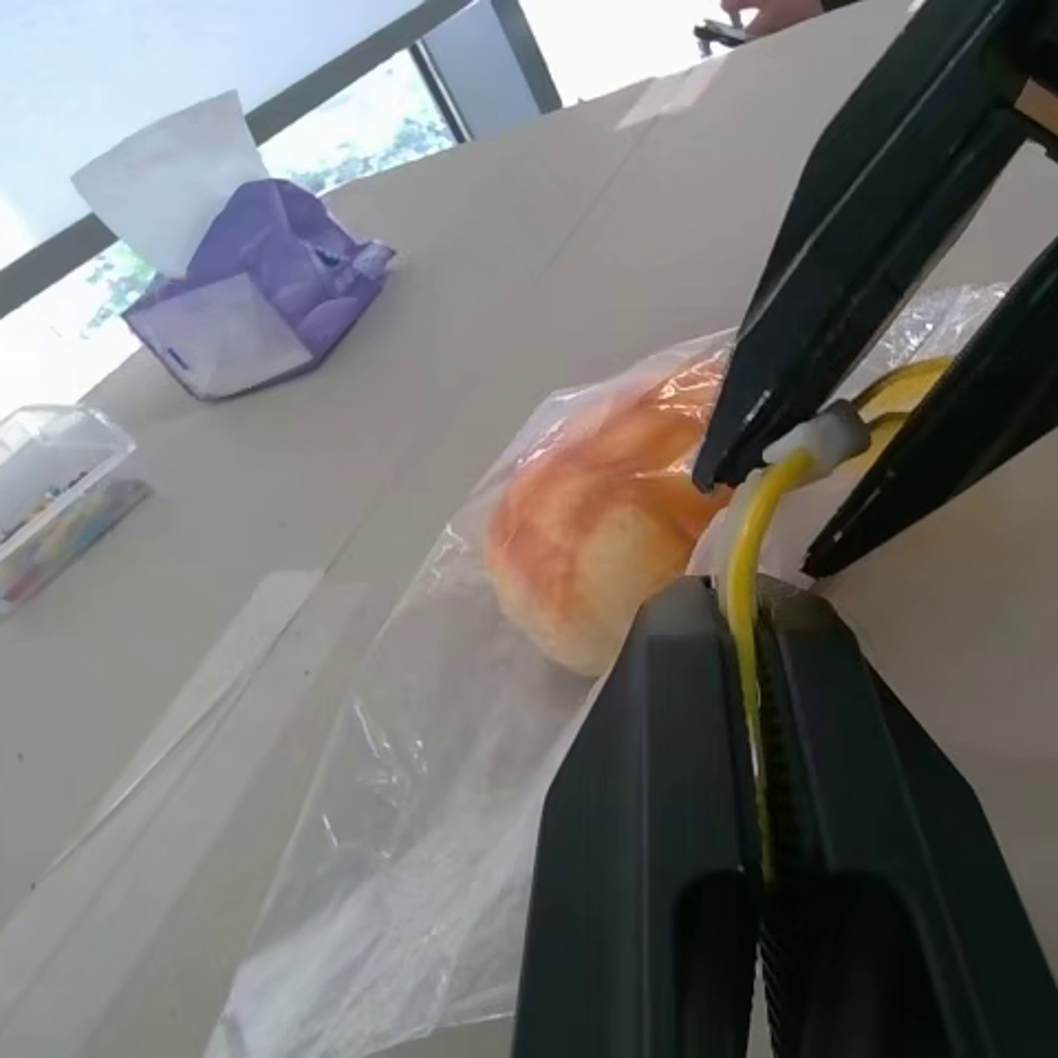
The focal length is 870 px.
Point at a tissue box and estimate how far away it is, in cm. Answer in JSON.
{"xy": [278, 281], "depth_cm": 43.3}
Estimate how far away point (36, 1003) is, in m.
0.205
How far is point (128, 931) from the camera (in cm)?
21.0
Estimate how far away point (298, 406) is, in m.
0.430
